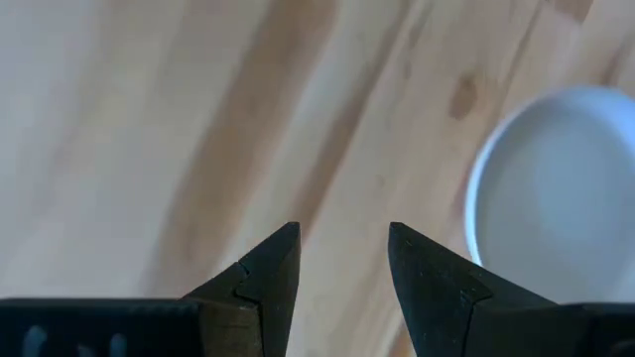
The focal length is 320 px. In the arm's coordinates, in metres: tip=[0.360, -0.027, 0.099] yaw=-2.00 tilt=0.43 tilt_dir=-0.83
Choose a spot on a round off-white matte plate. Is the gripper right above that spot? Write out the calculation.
Round off-white matte plate: pixel (550, 198)
Where the gripper would land: (307, 217)
Offset right in the image ~ 0.193 m
Offset up in the image ~ 0.011 m
Image right, in the arm's axes = (cos(yaw), sin(yaw)) = (cos(-2.00), sin(-2.00)) = (-0.416, -0.909)
Image up, in the arm's axes = (-sin(yaw), cos(yaw)) = (0.909, -0.416)
Move = offset right * image right + offset up * image up = 0.193 * (-0.416, -0.909) + 0.011 * (0.909, -0.416) = (-0.070, -0.180) m
Goal = tip + move = (0.360, -0.027) + (-0.070, -0.180) = (0.290, -0.207) m
Distance to move = sqrt((-0.070)**2 + (-0.180)**2) = 0.193 m
Lined up (within 0.02 m)? 0.193 >= 0.02, so no
